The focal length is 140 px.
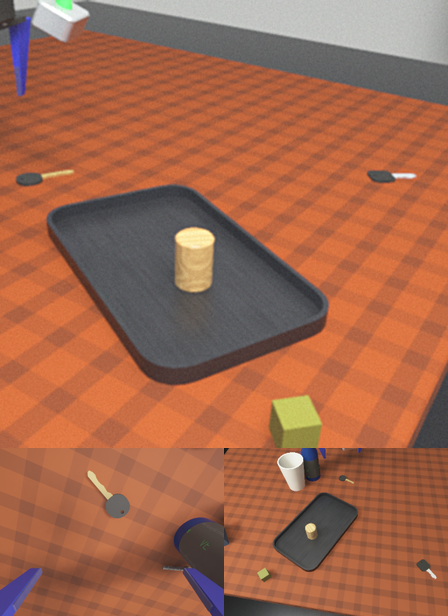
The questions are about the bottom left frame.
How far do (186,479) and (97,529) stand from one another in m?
0.111

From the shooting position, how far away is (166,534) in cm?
16.7

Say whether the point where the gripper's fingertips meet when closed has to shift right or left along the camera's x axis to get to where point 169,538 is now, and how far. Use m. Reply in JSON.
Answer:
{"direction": "right", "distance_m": 0.072}

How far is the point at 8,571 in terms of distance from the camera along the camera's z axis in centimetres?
19.0

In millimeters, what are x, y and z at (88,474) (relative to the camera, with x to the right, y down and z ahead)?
(-23, -57, 135)

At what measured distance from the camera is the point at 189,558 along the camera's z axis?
136mm

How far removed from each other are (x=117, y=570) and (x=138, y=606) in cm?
8.5

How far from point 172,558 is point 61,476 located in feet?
0.549

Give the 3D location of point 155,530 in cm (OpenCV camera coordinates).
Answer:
(5.3, -0.1, 16.5)

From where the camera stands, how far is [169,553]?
179 mm

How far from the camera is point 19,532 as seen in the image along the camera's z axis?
16.5 centimetres

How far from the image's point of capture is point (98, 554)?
0.586ft

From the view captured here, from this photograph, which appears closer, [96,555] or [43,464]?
[43,464]

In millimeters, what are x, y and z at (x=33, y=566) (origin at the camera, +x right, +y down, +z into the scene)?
(-108, 48, 187)

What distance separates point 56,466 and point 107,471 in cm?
5.1

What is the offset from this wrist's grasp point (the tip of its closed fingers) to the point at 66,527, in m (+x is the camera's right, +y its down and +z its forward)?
(-0.055, -0.034, 0.060)

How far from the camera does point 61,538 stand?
16.9 centimetres

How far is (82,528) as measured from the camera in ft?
0.535

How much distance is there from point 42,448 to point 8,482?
51 mm

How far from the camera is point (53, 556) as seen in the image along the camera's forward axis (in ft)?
0.589

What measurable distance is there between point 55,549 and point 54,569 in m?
0.032

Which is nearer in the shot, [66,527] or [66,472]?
[66,472]

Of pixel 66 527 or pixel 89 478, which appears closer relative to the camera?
pixel 89 478

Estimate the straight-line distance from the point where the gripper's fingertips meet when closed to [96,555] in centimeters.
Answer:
7.9
